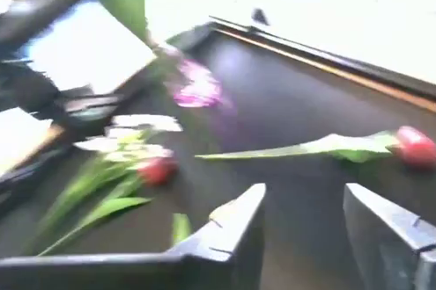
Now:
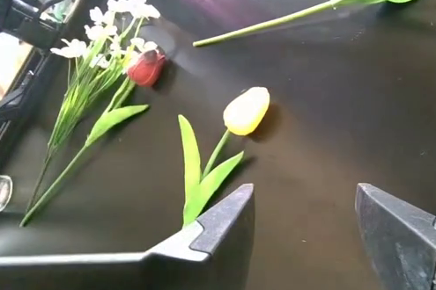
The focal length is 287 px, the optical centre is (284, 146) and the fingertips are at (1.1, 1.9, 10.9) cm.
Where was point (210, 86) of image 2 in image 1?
[207, 192]
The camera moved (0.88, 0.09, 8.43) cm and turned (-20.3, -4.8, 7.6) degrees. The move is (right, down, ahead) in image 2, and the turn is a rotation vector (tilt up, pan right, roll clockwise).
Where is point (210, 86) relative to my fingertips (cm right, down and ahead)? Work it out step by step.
In image 1: (207, 192)
Lens distortion: small
Corrected for the turn = (207, 192) rotated by (20.3, 4.8, -7.6) degrees = (232, 98)
Shift in x = 232 − 210 = 22 px
Pixels from centre = 232 − 284 = -52 px
Depth = (focal length × move right − pixels from centre × move ahead) / shift = (287 × 0.88 − (-52) × 8.43) / 22 = (252.56 − (-438.36)) / 22 = 690.92 / 22 = 31.4 cm
Right of the camera = (x − centre x) × depth / focal length = (210 − 284) × 31.4 / 287 = -8.1 cm
Down from the camera = (y − centre y) × depth / focal length = (86 − 146) × 31.4 / 287 = -6.6 cm
From the fingertips = (right, down, depth) − fingertips = (-8.1, -6.6, 31.4) − (1.1, 1.9, 10.9) = (-9.2, -8.5, 20.5) cm
Between the fingers? no
